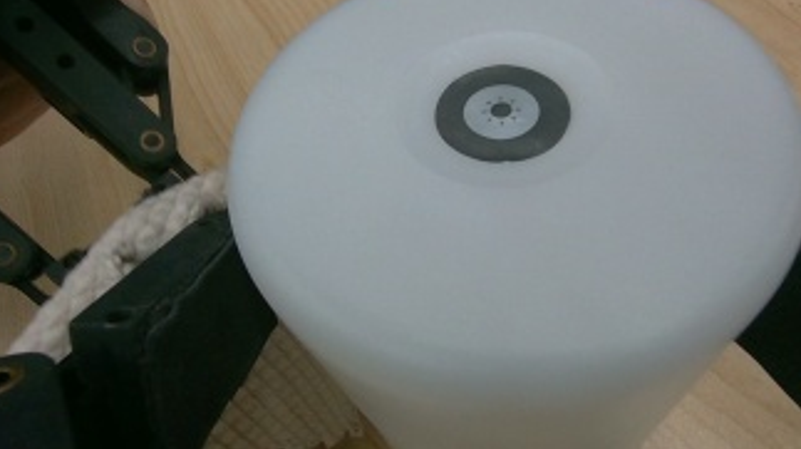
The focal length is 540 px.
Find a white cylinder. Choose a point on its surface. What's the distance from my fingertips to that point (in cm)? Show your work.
Where the fingertips would meet: pixel (497, 224), depth ≈ 11.2 cm
White cylinder: pixel (514, 207), depth ≈ 6.3 cm
Ahead = object depth - fingertip depth = 6.3 - 11.2 = -4.9 cm
Right of the fingertips ≈ -0.2 cm
Down from the fingertips ≈ -0.5 cm
Distance = sqrt(ahead^2 + right^2 + down^2) = sqrt((-4.9)^2 + (-0.2)^2 + (-0.5)^2) = 4.9 cm
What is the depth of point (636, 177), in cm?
6.4
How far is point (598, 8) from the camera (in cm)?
8.1
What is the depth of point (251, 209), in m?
0.067
